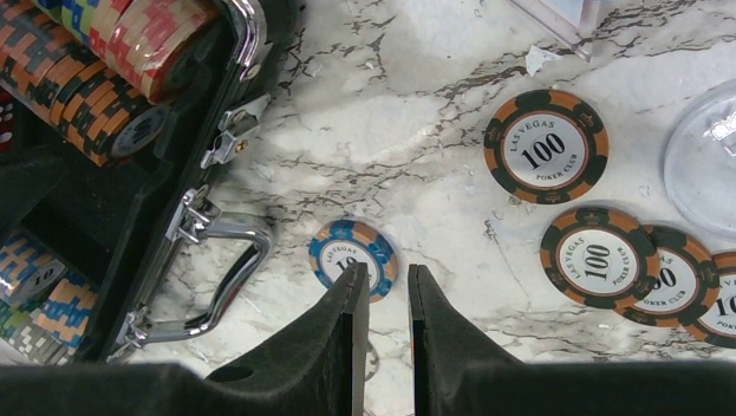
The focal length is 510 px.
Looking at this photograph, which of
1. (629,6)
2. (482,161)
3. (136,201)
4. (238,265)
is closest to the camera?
(629,6)

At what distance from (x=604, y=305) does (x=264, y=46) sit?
0.14 metres

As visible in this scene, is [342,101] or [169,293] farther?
[169,293]

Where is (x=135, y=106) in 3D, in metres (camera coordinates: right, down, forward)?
(-0.079, -0.035, 0.181)

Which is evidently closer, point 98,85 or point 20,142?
point 98,85

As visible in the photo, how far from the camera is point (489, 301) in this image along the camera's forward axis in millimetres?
209

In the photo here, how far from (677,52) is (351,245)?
13.6 cm

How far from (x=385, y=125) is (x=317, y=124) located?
29mm

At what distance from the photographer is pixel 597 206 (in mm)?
168

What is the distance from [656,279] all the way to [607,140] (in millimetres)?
51

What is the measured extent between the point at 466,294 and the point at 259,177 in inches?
4.01

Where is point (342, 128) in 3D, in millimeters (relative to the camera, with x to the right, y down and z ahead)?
(-9, -30, 195)

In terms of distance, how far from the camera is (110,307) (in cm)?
25.7

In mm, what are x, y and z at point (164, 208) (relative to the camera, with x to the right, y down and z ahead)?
(-79, 0, 206)

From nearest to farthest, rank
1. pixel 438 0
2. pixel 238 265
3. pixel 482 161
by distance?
pixel 438 0
pixel 482 161
pixel 238 265

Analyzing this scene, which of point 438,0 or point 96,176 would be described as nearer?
point 438,0

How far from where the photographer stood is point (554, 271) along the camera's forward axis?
0.18 metres

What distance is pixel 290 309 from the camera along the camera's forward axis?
265mm

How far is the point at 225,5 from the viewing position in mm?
148

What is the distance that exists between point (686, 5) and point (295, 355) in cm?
13.2

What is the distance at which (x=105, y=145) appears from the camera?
0.605ft

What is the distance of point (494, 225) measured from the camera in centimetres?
18.9

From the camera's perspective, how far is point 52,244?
11.07 inches
